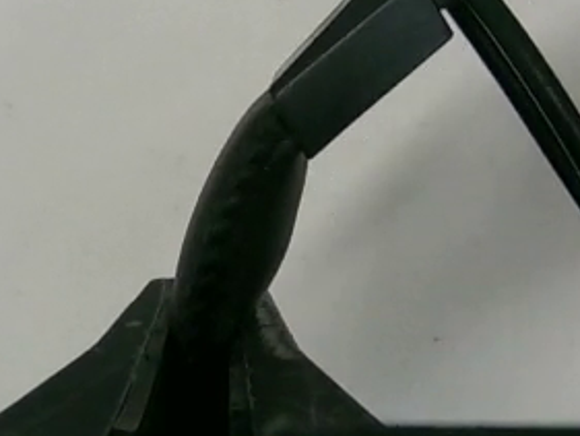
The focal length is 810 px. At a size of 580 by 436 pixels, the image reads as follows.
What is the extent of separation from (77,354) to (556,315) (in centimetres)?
24.2

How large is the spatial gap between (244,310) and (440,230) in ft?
0.727

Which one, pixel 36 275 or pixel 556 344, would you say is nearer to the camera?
pixel 556 344

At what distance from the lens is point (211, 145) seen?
1.194ft

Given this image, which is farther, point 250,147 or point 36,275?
point 36,275

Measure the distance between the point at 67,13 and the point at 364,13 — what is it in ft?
1.031

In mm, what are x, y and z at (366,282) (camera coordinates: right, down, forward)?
(31, 26, 344)

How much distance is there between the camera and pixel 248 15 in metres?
0.344

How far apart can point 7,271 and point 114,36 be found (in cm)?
14.8

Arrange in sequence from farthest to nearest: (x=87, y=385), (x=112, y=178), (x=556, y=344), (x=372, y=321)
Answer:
(x=112, y=178)
(x=372, y=321)
(x=556, y=344)
(x=87, y=385)

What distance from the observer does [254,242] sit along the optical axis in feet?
0.362

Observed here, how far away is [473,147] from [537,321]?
0.233ft

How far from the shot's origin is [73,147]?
39.8 cm

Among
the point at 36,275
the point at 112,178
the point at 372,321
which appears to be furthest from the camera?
the point at 36,275

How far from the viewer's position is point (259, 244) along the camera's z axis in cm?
11.1

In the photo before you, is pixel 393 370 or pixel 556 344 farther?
pixel 393 370

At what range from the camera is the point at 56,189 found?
40.7cm

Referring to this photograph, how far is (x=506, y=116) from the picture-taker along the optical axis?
0.308 meters

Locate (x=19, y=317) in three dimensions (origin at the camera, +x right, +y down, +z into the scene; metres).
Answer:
(-0.150, 0.054, 0.435)

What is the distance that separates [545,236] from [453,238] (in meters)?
0.035

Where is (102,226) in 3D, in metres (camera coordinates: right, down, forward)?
(-0.096, 0.003, 0.399)

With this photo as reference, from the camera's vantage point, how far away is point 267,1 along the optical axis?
34.0 cm

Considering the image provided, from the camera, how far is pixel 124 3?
1.215 feet
